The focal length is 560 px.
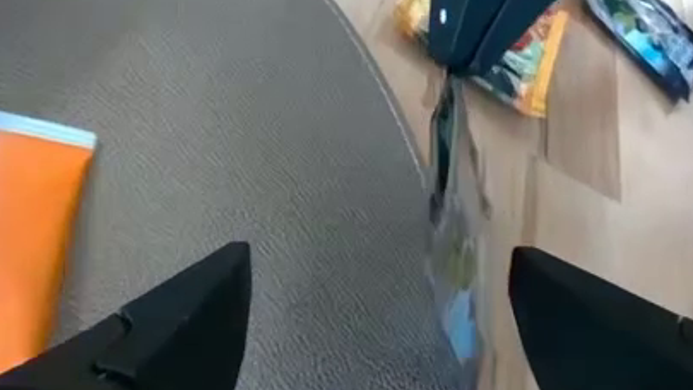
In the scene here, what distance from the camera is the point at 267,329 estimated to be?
12.9 centimetres

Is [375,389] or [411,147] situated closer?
[375,389]

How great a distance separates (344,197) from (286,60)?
0.046 meters

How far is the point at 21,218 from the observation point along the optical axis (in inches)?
4.37

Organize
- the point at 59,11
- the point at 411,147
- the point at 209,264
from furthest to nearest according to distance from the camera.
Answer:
the point at 411,147
the point at 59,11
the point at 209,264

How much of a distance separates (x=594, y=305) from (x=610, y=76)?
192 mm

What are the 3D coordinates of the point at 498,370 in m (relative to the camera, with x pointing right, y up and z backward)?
(0.041, -0.047, -0.152)

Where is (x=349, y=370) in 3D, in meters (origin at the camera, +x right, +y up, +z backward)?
(0.001, -0.042, -0.133)

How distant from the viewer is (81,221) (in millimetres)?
121

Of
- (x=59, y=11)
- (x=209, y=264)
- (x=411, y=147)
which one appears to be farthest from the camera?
(x=411, y=147)

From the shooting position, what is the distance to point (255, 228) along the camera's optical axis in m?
0.138

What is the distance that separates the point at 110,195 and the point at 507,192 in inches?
4.75

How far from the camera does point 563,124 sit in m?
0.212

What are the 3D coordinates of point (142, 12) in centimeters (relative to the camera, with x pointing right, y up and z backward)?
(-5.6, 5.0, -15.0)

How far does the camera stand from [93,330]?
0.068 meters

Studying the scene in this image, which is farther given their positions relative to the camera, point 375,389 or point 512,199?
point 512,199

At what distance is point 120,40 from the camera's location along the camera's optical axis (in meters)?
0.144

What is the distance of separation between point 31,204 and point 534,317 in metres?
0.101

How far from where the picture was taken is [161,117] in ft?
0.458

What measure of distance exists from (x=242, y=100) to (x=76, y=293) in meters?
0.066

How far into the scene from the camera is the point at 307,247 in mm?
142

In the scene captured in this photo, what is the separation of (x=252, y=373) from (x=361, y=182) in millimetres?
61
